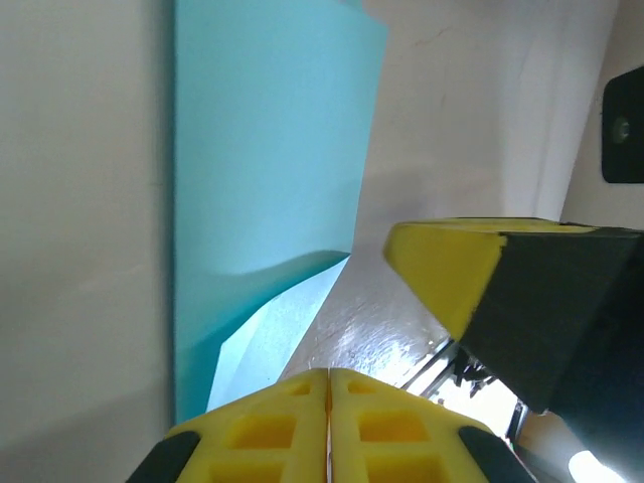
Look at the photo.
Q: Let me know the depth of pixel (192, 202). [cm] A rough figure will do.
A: 12 cm
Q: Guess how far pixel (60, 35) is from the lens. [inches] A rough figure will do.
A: 3 in
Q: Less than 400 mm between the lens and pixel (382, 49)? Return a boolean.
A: true
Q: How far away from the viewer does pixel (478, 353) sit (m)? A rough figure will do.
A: 0.12 m
